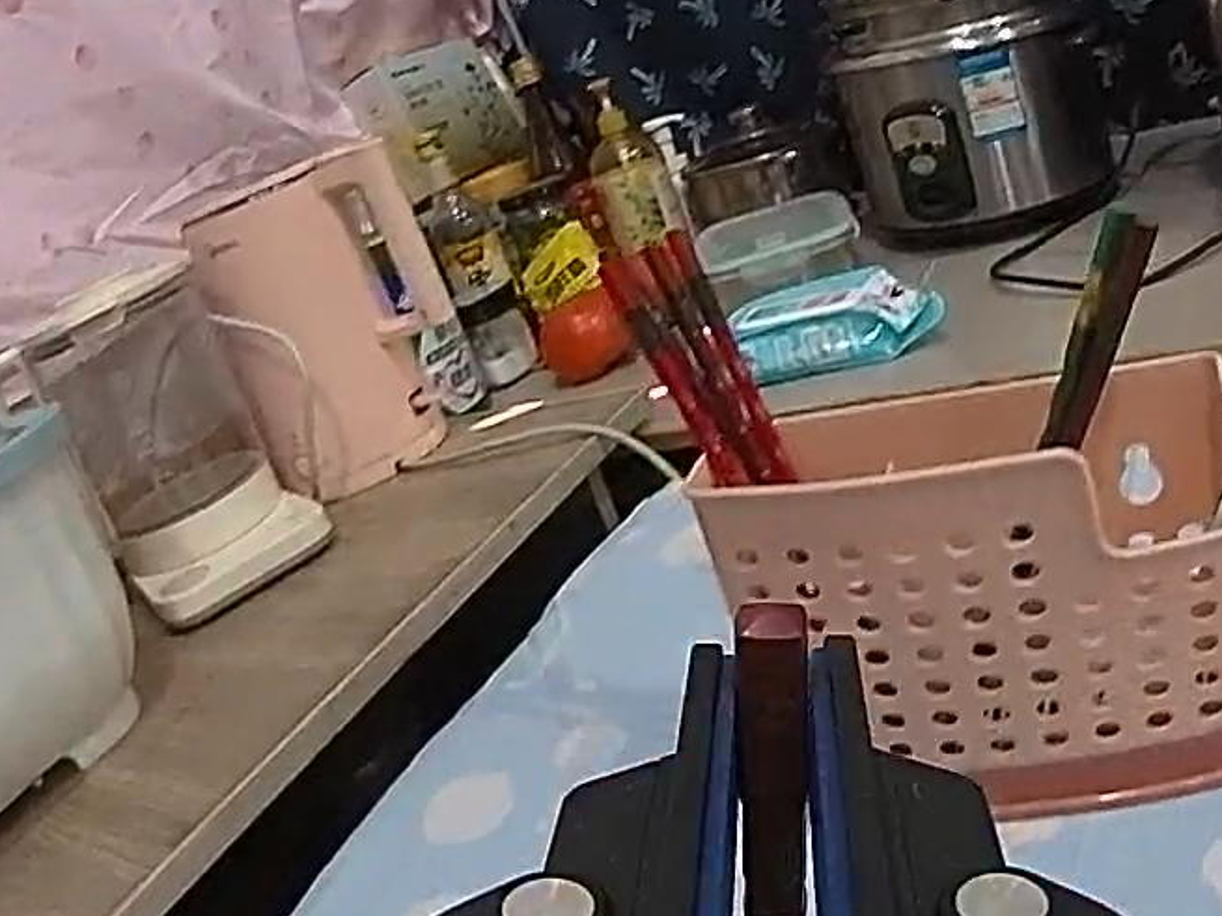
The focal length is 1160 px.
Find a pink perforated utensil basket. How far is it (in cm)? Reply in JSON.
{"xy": [1045, 610], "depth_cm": 37.3}
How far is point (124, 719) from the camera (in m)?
0.568
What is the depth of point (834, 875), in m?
0.082
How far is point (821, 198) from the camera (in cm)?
111.1
